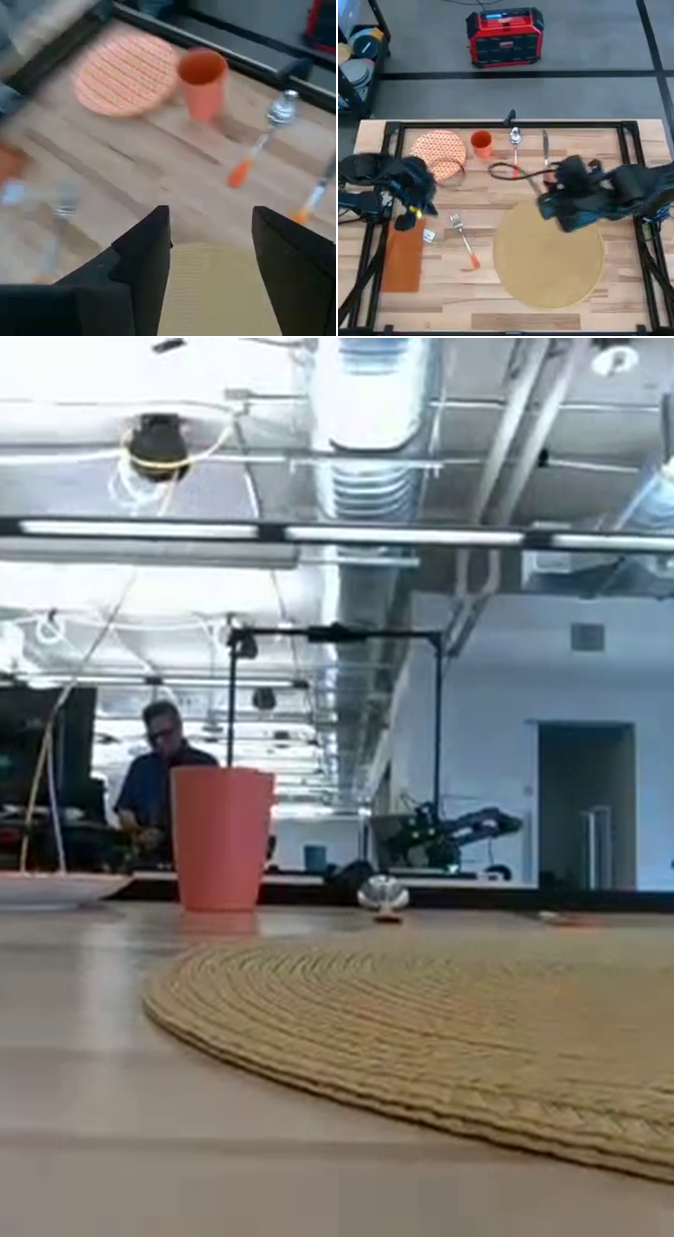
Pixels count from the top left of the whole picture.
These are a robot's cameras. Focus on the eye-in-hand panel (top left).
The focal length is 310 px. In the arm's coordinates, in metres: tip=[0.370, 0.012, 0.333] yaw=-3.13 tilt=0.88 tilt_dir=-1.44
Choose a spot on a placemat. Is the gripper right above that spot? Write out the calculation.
Placemat: pixel (215, 289)
Spot straight below the gripper: (231, 308)
Gap right in the picture ≈ -0.021 m
Gap up in the picture ≈ 0.023 m
Picture right, in the arm's axes = (cos(yaw), sin(yaw)) = (cos(-3.13), sin(-3.13)) = (-1.000, -0.012)
Picture up, in the arm's axes = (-sin(yaw), cos(yaw)) = (0.012, -1.000)
Move = gap right × picture right + gap up × picture up = -0.021 × (-1.000, -0.012) + 0.023 × (0.012, -1.000) = (0.021, -0.023) m
Target = tip + move = (0.370, 0.012) + (0.021, -0.023) = (0.391, -0.011) m
Distance to move = √(0.021² + (-0.023)²) = 0.031 m
Lined up (within 0.02 m)? 0.031 ≥ 0.02, so no
